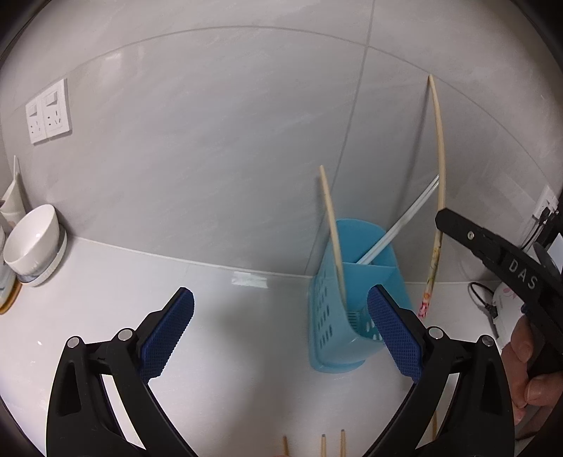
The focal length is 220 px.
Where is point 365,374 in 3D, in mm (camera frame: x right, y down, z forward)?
(118, 197, 231)

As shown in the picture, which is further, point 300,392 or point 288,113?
point 300,392

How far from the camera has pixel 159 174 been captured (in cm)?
22.6

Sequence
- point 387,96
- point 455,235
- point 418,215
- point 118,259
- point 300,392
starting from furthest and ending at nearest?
point 118,259 > point 418,215 > point 300,392 > point 387,96 > point 455,235

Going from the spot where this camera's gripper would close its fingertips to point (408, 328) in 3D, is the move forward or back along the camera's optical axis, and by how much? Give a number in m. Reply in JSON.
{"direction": "back", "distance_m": 0.064}

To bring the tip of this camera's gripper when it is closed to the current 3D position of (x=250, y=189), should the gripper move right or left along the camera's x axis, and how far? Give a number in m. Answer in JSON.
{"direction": "left", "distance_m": 0.033}

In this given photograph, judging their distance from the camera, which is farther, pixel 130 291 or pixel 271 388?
pixel 130 291

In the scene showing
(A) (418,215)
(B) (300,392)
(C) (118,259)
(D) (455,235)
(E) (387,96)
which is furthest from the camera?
(C) (118,259)

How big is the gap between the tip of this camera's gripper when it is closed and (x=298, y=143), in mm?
143

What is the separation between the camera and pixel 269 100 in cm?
17.3

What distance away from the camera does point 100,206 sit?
0.256 metres

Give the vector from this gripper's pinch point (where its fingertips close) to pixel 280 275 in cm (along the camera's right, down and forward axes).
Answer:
(0.2, 3.5, 21.0)

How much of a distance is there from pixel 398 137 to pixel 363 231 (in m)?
0.128

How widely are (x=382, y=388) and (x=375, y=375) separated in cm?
2.5

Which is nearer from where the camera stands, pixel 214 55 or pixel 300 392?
pixel 214 55

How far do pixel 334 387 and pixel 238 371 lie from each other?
0.405ft

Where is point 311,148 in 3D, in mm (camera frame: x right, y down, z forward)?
(33, -84, 205)

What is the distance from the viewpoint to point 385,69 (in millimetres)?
141

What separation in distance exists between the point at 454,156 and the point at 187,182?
13.00 inches

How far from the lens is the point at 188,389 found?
0.627 ft

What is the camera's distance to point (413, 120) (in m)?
0.171

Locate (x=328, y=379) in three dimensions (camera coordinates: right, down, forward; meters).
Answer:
(0.063, 0.192, 0.226)

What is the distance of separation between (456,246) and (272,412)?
1.276 feet

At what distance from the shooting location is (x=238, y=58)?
144mm

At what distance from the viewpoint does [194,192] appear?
0.798ft

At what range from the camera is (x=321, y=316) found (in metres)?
0.241

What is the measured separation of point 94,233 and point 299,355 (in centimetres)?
41.2
